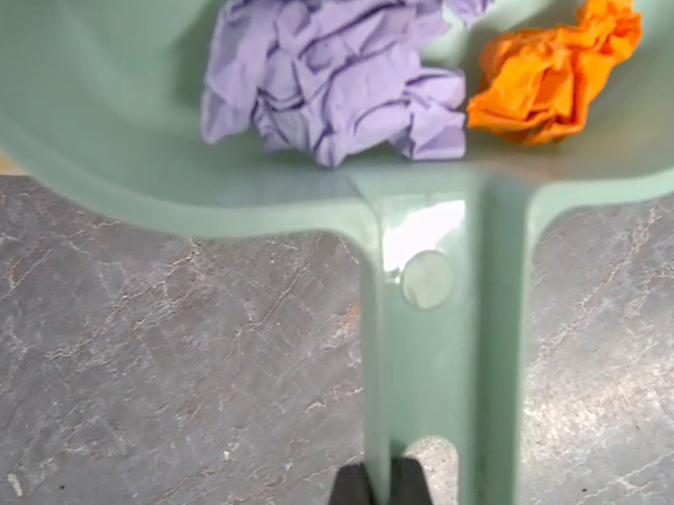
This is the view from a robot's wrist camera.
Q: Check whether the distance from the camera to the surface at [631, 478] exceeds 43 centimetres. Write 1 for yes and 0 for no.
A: 0
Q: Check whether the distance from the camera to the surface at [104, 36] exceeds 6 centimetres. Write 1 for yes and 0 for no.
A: 1
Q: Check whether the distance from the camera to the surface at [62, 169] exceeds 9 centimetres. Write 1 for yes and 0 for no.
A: 0
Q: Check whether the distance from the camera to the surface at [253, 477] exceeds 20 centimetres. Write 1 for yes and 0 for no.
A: 1
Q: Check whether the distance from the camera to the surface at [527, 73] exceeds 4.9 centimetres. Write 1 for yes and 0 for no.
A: 1
